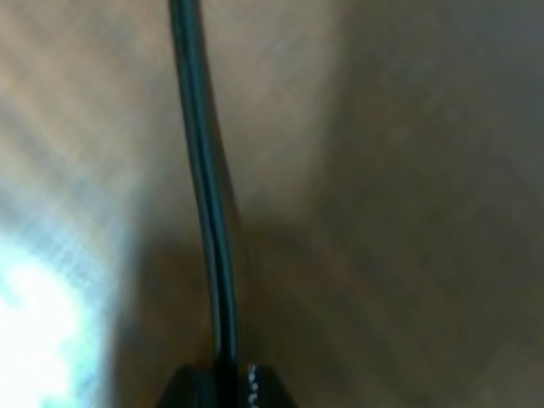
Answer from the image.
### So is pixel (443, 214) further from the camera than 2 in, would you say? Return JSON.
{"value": true}

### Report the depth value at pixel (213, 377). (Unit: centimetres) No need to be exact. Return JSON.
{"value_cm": 10}

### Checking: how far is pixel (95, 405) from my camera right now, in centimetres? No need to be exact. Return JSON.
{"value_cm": 9}

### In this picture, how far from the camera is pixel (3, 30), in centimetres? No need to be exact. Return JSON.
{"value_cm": 9}

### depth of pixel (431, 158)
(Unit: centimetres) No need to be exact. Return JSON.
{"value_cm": 10}

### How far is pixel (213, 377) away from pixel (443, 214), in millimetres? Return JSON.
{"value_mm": 60}

